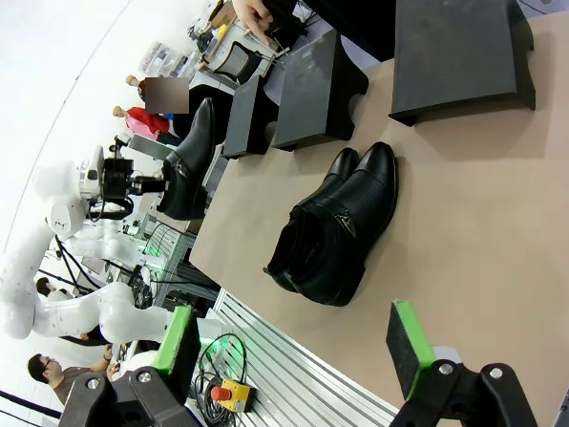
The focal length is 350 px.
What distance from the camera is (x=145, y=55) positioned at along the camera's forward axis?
17.121 feet

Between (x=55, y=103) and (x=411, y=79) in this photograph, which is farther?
(x=55, y=103)

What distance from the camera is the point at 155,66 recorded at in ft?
17.507

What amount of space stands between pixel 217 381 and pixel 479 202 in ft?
2.893

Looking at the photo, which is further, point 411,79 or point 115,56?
point 115,56

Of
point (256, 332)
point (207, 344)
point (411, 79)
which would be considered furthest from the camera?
point (207, 344)

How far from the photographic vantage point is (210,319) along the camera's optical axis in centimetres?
112.7

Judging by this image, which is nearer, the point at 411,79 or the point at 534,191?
the point at 534,191

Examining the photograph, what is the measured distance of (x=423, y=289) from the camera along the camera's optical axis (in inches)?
15.93

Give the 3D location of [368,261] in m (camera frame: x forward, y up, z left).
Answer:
(0.505, -0.071, -0.125)

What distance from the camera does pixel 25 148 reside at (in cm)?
410.2

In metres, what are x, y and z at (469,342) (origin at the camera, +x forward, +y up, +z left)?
(0.322, -0.140, -0.202)

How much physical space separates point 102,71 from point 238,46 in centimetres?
250.8

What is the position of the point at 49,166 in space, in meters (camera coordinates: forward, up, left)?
(0.637, 0.106, 0.521)

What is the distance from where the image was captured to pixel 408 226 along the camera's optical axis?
0.467 meters

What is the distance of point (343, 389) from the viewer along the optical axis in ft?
1.951

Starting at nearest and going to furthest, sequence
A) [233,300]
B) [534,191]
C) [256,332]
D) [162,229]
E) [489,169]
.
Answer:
[534,191]
[489,169]
[256,332]
[233,300]
[162,229]

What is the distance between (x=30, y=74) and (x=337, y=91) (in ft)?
18.726

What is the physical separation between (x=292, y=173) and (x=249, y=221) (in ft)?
0.607

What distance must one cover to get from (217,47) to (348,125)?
4.504 m

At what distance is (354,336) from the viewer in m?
0.464

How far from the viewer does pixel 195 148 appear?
0.698 m

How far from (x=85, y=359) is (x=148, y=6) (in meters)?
5.923
